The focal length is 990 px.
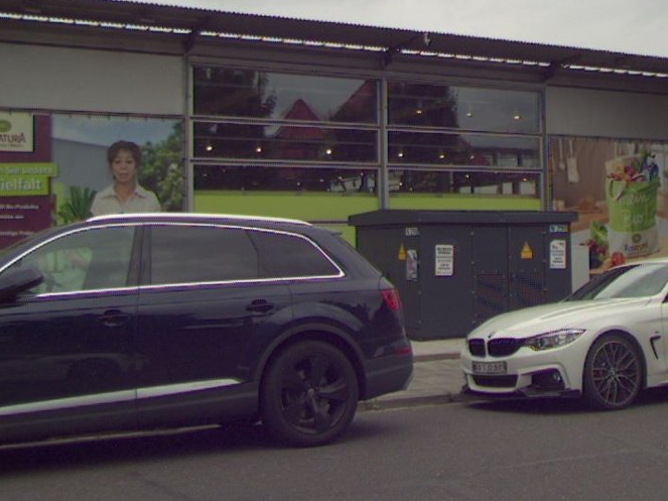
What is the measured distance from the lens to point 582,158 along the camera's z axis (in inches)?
803

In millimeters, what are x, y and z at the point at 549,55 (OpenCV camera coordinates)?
(4352, -3759, 19566)

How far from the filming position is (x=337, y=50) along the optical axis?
18026 mm

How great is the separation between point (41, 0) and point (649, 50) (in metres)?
11.6

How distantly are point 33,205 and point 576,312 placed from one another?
9.75 m

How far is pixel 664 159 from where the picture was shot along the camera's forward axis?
842 inches

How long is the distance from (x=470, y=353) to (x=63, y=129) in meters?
8.95

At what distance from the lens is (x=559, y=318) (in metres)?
8.82

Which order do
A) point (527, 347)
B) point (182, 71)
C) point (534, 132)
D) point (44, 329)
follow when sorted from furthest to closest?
1. point (534, 132)
2. point (182, 71)
3. point (527, 347)
4. point (44, 329)

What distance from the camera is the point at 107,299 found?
273 inches

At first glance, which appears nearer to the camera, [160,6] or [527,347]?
[527,347]

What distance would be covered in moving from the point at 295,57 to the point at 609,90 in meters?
7.34

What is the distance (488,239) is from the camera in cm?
1509

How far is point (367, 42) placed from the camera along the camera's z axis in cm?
1798

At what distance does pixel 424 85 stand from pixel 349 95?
2.47 metres

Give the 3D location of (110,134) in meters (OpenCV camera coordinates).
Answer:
(-3.58, -1.80, 16.10)

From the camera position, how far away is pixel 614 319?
8950mm

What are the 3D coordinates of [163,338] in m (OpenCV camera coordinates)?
(-1.18, 0.59, 7.08)

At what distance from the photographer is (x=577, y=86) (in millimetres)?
20455

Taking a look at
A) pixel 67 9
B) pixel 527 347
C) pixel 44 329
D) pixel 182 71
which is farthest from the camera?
pixel 182 71

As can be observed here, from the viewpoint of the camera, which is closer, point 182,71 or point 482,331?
point 482,331

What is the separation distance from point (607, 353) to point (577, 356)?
369 mm

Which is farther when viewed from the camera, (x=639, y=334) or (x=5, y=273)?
(x=639, y=334)
